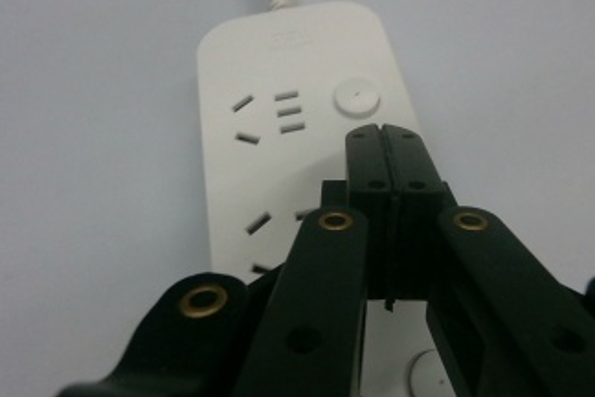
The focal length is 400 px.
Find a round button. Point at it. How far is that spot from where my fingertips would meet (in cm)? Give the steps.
Where the fingertips would meet: at (388, 185), depth ~ 11.2 cm
Round button: at (357, 94), depth ~ 13.1 cm
Ahead = object depth - fingertip depth = 13.1 - 11.2 = 1.9 cm
Right of the fingertips ~ -0.8 cm
Down from the fingertips ~ -3.0 cm
Total distance = sqrt(ahead**2 + right**2 + down**2) = sqrt(1.9**2 + (-0.8)**2 + (-3.0)**2) = 3.6 cm
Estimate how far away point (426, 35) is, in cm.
18.8
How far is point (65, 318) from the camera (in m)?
0.135
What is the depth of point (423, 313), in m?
0.090
